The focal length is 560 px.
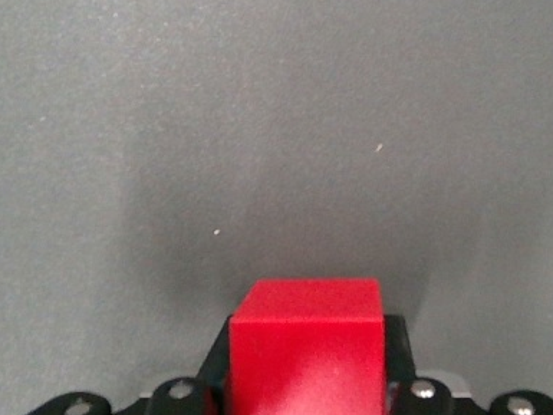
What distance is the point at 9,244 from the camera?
6.43 inches

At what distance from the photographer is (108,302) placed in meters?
0.166

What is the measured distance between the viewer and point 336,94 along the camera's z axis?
0.533 feet

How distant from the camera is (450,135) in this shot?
0.542 ft

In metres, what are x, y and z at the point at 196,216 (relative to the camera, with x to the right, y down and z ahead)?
(-0.023, 0.002, 0.165)

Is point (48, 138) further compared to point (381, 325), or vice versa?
point (48, 138)

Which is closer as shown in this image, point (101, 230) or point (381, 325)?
point (381, 325)

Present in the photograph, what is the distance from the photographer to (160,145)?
162 mm

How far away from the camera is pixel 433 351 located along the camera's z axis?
6.77 inches

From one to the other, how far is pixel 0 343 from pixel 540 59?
0.179m

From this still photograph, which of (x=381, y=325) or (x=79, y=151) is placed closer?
(x=381, y=325)

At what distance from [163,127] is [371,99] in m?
0.061

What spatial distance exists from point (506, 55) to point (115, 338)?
0.144 m

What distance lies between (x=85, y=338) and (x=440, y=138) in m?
0.118

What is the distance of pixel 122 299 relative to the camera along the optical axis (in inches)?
6.54

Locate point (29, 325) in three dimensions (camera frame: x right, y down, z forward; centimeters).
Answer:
(-6.8, 3.2, 16.6)

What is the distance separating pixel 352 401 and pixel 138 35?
0.369 feet

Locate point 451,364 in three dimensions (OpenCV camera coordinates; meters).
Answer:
(0.055, 0.049, 0.173)

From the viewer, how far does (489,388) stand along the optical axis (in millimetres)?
174

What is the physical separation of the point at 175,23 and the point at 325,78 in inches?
1.79

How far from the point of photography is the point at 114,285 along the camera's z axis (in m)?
0.166
